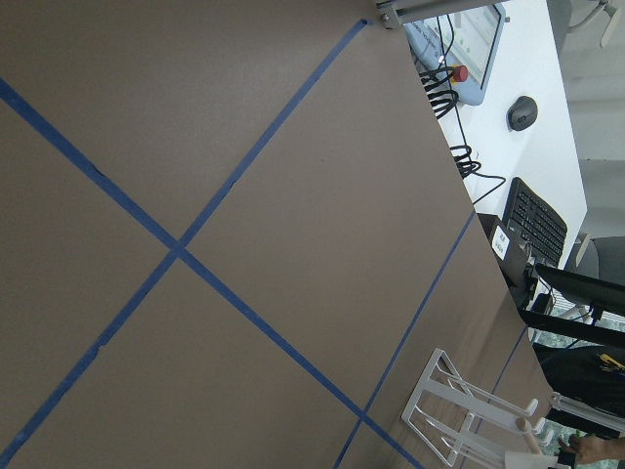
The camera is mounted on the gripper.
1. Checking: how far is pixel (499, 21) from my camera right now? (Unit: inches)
35.8 inches
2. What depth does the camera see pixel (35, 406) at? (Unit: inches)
13.6 inches
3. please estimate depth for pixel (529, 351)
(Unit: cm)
109.2 centimetres
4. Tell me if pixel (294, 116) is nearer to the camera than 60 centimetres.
yes
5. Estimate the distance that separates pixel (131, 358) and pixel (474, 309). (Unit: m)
0.648 metres
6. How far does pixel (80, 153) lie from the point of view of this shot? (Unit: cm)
34.4 centimetres
